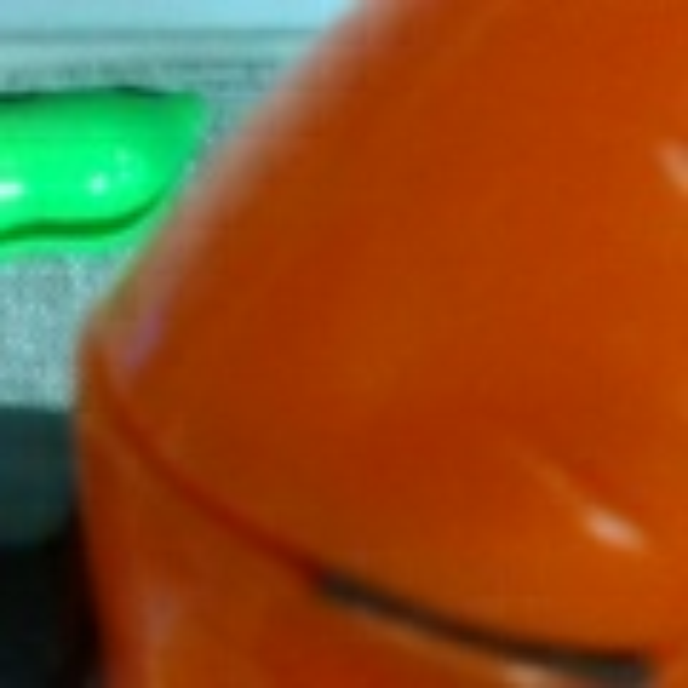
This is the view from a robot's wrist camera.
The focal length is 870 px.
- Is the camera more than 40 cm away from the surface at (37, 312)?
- No
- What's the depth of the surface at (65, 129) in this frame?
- About 15.8 cm
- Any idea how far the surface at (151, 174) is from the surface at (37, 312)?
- About 4.8 cm
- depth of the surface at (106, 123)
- About 16.1 cm
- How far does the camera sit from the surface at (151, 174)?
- About 16.5 cm
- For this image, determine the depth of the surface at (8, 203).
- About 15.8 cm
